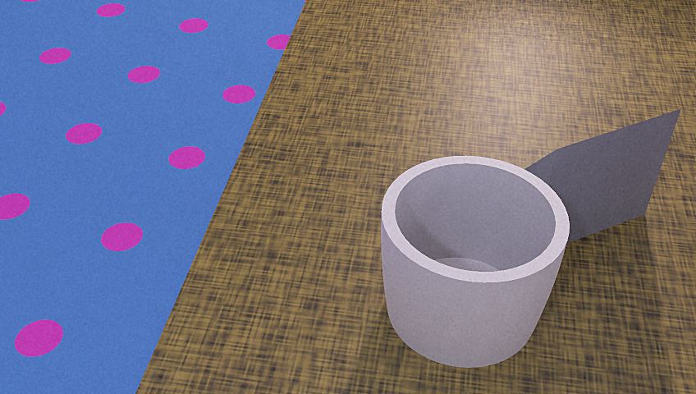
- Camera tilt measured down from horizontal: 41°
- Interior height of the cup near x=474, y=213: 5 centimetres
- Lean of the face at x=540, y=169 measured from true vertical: 0°
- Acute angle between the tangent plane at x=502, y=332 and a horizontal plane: 85°
